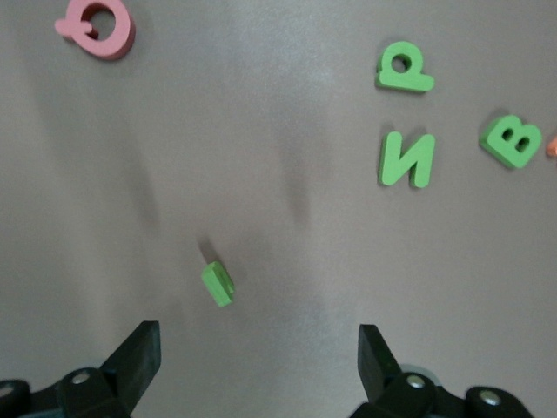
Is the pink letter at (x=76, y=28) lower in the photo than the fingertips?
no
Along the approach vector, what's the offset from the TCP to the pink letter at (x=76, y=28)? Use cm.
about 2.6 centimeters
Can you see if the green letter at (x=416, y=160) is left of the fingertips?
no
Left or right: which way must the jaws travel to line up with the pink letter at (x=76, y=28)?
left
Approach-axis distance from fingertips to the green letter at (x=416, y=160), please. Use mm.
about 47 millimeters
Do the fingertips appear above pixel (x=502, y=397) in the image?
yes
